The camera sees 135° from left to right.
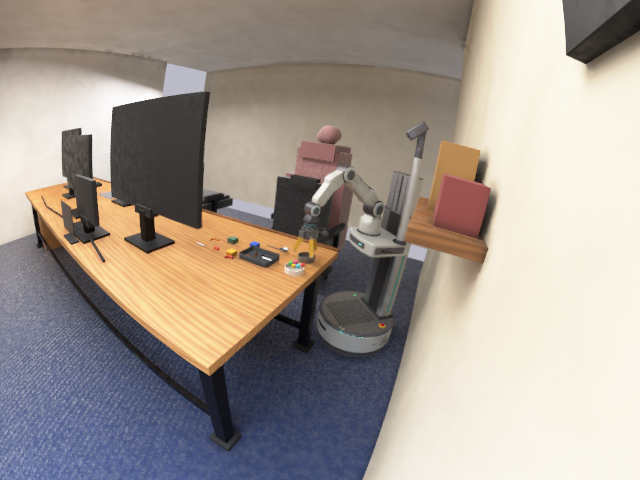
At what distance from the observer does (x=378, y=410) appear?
4.496 ft

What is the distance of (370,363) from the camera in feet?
5.757

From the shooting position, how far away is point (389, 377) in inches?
64.44

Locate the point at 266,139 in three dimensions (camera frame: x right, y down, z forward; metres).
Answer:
(-1.005, -1.887, 4.795)

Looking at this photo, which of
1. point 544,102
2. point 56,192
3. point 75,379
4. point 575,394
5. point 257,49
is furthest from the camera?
point 257,49

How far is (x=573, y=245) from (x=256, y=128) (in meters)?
5.303

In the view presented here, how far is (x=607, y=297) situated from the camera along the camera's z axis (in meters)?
0.123

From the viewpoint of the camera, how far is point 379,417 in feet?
4.333

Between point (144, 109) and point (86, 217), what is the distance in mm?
776

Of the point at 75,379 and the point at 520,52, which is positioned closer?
the point at 520,52

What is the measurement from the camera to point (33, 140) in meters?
2.114

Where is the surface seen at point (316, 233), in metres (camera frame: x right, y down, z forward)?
(-0.018, -0.033, 1.385)

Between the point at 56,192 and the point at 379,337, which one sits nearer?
the point at 379,337

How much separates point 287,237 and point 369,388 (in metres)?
1.117

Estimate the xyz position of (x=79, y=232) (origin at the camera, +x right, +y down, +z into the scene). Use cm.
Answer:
(-154.3, -4.8, 126.0)

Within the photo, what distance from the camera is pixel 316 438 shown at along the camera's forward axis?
1.159 m

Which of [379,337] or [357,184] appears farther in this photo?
[379,337]

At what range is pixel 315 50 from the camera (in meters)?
3.330

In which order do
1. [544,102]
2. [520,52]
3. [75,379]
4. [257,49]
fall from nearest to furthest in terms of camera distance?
[544,102], [520,52], [75,379], [257,49]

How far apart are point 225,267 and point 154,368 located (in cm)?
70.0

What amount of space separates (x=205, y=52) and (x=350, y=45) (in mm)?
2444

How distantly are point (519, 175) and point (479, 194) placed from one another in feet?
0.520

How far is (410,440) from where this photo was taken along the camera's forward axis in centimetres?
56.8
